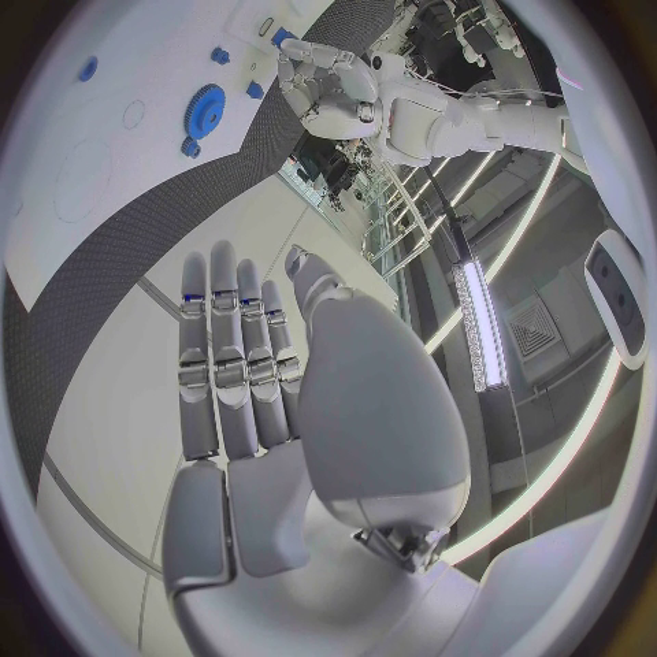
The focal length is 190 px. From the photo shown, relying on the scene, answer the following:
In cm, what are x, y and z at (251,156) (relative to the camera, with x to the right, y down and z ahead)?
(-17.3, -33.8, 36.2)

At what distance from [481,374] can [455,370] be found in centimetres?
231.3

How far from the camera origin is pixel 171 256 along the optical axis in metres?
0.831

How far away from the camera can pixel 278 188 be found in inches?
48.03

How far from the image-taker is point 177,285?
87.1 cm

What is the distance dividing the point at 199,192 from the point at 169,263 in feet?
2.760

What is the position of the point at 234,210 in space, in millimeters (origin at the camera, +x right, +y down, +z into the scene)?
(-610, -667, 1121)

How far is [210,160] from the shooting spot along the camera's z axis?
233mm

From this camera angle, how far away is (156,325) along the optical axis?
780mm

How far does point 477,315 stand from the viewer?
1.690ft

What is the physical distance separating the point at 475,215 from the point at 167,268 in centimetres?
441.2

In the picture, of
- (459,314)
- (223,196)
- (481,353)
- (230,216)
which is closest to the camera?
(223,196)

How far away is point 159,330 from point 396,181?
5.939 ft

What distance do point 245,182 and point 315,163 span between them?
1679 millimetres

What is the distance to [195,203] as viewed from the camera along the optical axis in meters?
0.282

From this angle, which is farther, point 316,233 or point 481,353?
point 316,233

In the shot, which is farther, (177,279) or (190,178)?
(177,279)

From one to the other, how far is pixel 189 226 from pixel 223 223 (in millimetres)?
964

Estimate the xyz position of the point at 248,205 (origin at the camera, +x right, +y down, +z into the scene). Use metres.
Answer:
(-0.524, -0.704, 1.161)

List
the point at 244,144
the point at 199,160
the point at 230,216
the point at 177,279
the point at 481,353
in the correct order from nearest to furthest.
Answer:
the point at 199,160, the point at 244,144, the point at 481,353, the point at 177,279, the point at 230,216

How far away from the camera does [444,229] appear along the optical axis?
8.585ft

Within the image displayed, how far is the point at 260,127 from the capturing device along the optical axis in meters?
0.296

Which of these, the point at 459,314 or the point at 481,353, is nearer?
the point at 481,353
